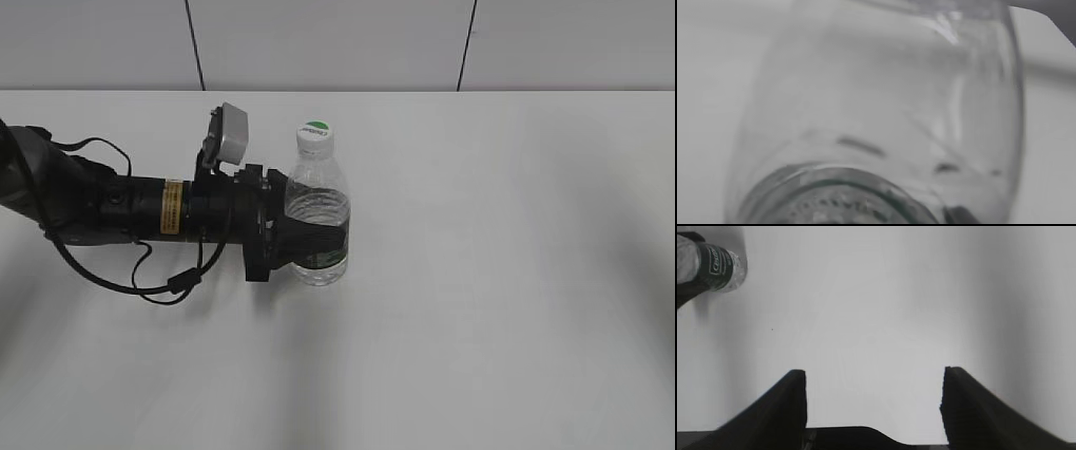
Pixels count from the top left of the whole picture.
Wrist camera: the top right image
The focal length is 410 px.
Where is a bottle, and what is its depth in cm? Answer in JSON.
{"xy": [881, 180], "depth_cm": 23.4}
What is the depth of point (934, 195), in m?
0.240
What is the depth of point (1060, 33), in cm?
52.8
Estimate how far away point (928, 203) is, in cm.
23.4
